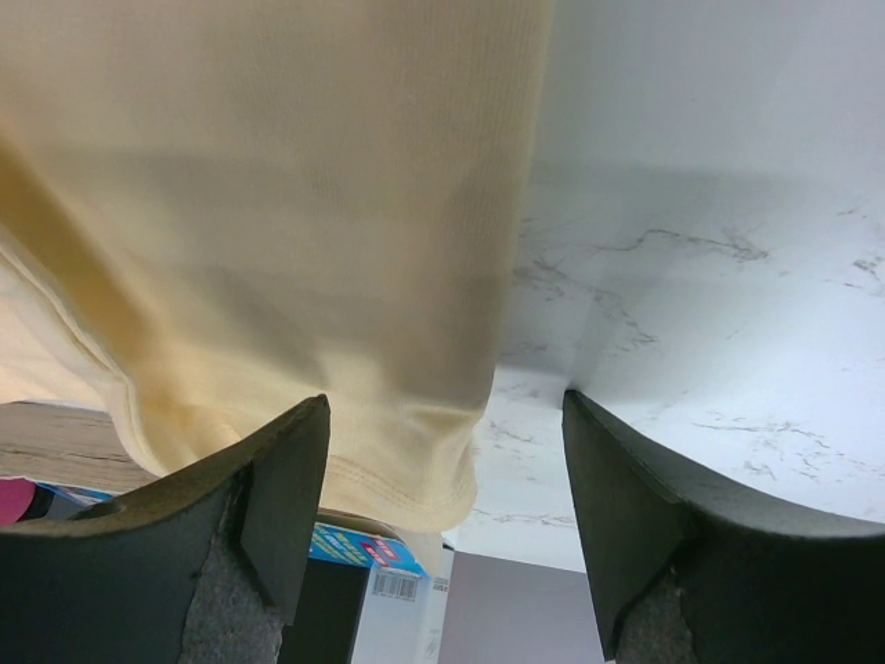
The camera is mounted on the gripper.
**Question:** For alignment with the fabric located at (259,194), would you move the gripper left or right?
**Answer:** Left.

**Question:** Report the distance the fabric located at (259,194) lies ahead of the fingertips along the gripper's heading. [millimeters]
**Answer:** 5 millimetres.

